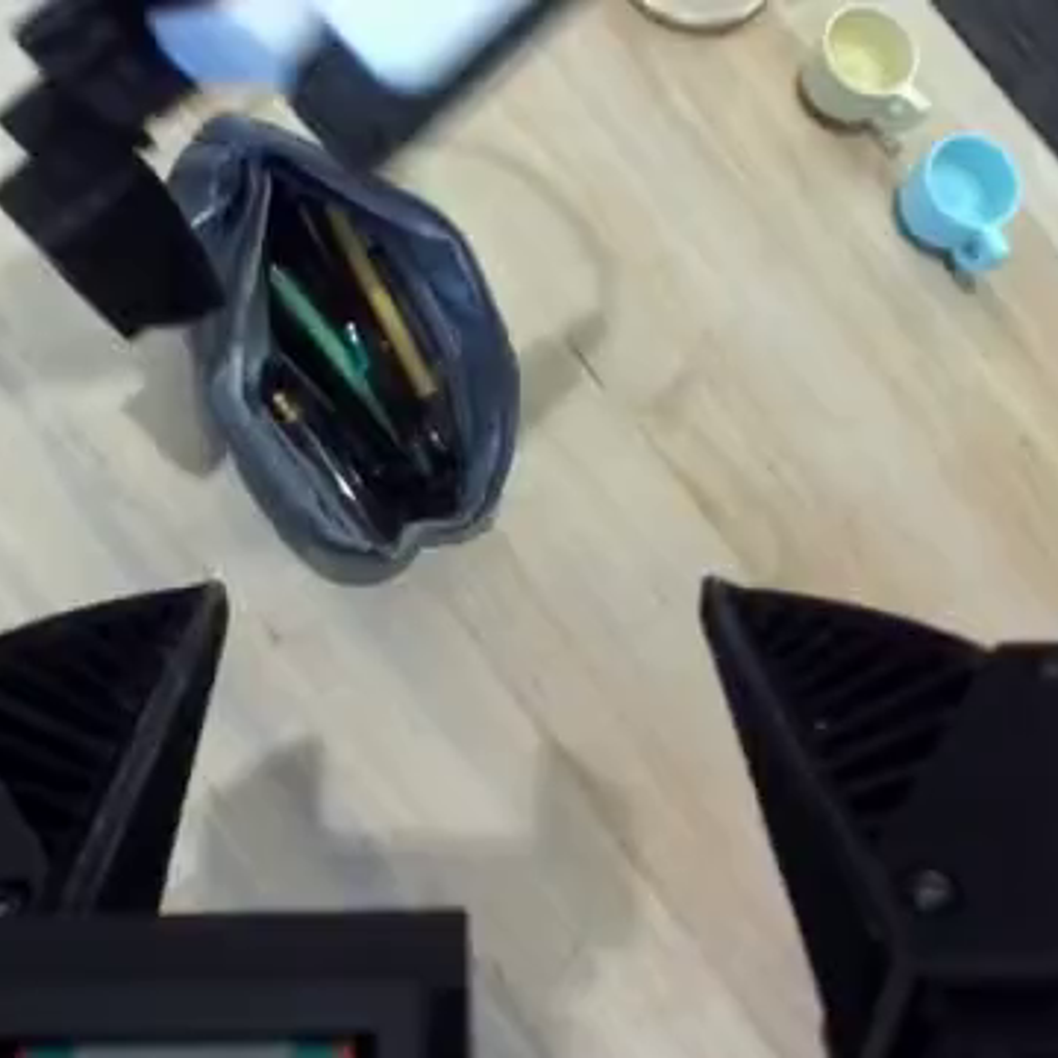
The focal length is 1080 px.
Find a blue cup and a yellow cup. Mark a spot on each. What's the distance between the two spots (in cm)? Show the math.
Blue cup: at (959, 195), depth: about 59.1 cm
Yellow cup: at (865, 63), depth: about 59.6 cm
Difference across the image: about 9.0 cm
Depth difference = 59.6 - 59.1 = 0.5 cm
Distance = sqrt(difference across the image^2 + depth difference^2) = sqrt(9.0^2 + 0.5^2) = 9.0 cm
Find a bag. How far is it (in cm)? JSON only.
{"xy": [354, 354], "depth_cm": 50.3}
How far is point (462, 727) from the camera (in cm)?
51.6
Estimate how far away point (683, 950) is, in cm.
51.0
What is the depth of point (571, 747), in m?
0.52
